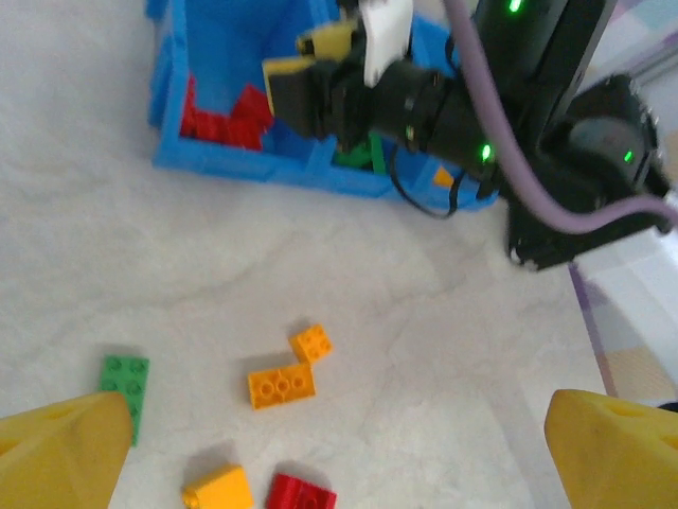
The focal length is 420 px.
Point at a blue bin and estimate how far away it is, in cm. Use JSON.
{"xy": [217, 41], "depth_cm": 48.6}
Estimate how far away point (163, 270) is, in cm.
37.2
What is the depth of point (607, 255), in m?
0.249
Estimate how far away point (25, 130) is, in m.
0.347
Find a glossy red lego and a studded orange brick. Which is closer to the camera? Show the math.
Glossy red lego: pixel (290, 492), depth ≈ 35.1 cm
Studded orange brick: pixel (311, 345), depth ≈ 41.0 cm
Compare the depths: 35.1 < 41.0
Closer to the camera: glossy red lego
